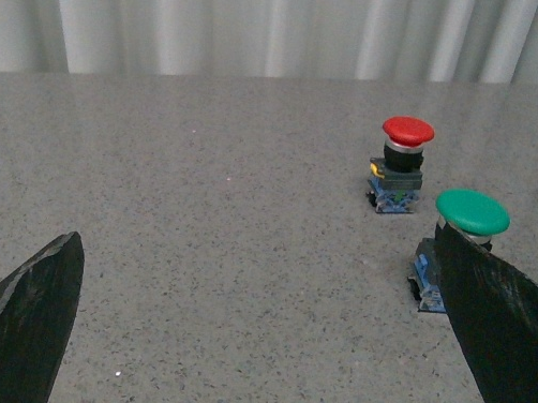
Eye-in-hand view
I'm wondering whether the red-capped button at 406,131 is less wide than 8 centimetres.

Yes

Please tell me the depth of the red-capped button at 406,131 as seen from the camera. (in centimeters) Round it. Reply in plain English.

Looking through the camera, the red-capped button at 406,131 is about 33 centimetres away.

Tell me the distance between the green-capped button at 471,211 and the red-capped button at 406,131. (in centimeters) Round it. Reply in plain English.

The real-world distance between the green-capped button at 471,211 and the red-capped button at 406,131 is approximately 10 centimetres.

